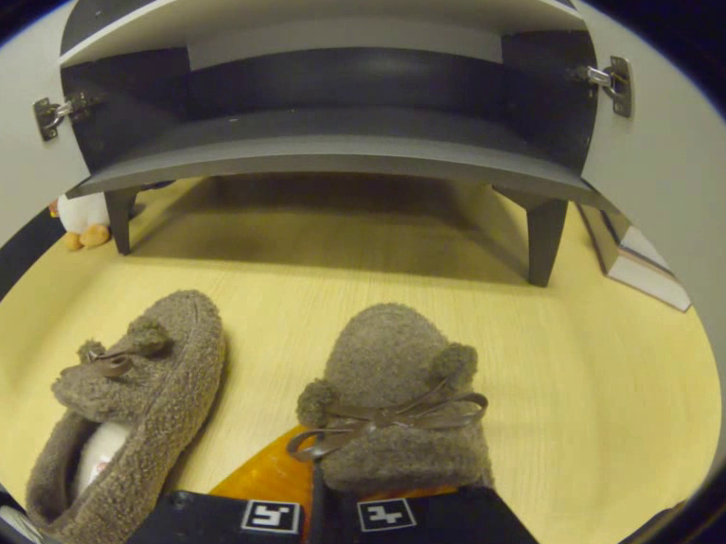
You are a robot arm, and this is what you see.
| the surface at x=290, y=138 depth from viewpoint | 21 cm |
| the surface at x=211, y=293 depth from viewpoint | 24 cm |
| the surface at x=204, y=420 depth from viewpoint | 15 cm |
| the surface at x=305, y=415 depth from viewpoint | 11 cm |
